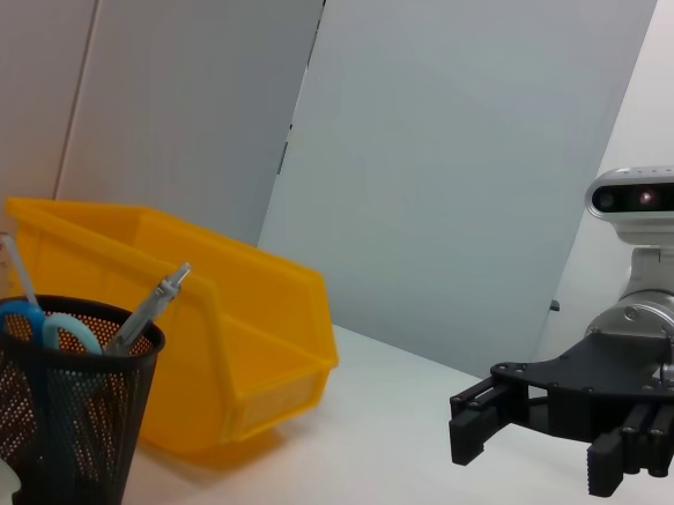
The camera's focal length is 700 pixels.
So how far away from us is the yellow trash can @ (250,342) in this picture in centimeters?
=> 55.3
Can you tell me which is farther away, the spot at pixel (154,303) or the spot at pixel (353,261)?
=> spot at pixel (353,261)
Estimate, in the real 3D scene, the distance from the yellow trash can @ (250,342) to the spot at pixel (631,461). I need it in centimeters.
=> 30.9
How far from the camera would you say the spot at pixel (269,96) is in centimeters?
=> 82.1
